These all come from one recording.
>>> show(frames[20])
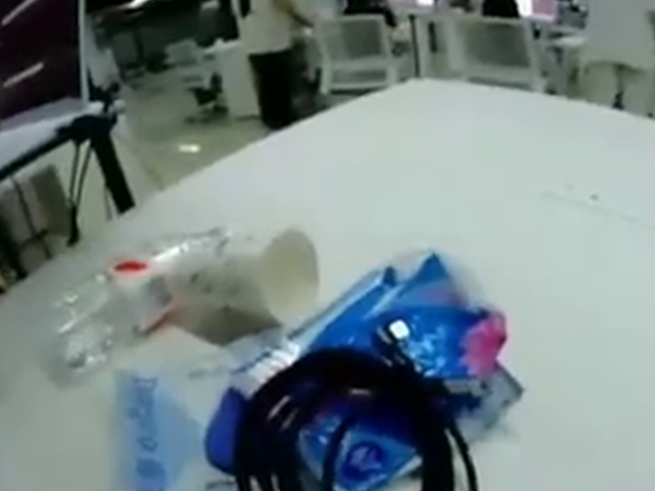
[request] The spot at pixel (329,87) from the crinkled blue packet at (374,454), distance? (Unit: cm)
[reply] 301.8 cm
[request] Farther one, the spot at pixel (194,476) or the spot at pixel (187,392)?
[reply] the spot at pixel (187,392)
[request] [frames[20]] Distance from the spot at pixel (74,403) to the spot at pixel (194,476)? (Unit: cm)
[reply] 13.0 cm
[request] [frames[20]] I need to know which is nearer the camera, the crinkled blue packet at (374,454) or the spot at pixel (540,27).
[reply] the crinkled blue packet at (374,454)
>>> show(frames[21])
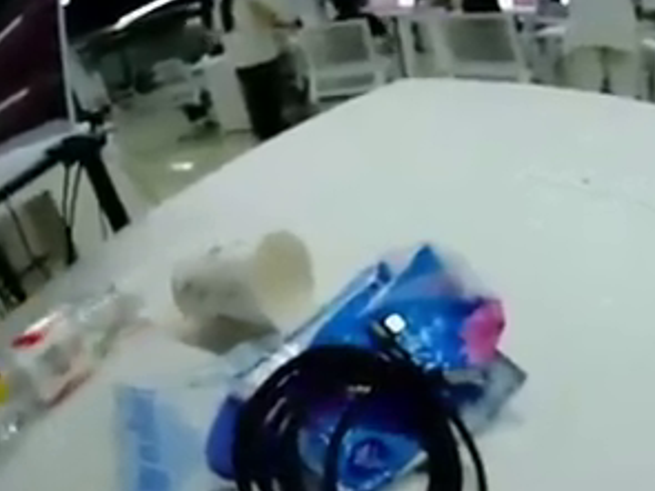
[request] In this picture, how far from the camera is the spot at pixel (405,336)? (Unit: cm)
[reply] 23.1 cm
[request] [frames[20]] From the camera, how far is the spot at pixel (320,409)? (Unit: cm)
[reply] 20.1 cm
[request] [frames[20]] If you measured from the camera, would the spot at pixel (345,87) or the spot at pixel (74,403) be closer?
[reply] the spot at pixel (74,403)
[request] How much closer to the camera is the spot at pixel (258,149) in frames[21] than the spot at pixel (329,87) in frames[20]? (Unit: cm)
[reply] 224.1 cm
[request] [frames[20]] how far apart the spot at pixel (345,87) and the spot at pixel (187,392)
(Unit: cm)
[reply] 292.3 cm
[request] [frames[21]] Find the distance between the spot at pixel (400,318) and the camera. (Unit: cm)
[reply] 23.5 cm
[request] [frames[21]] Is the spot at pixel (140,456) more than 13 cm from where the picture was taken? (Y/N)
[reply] Y
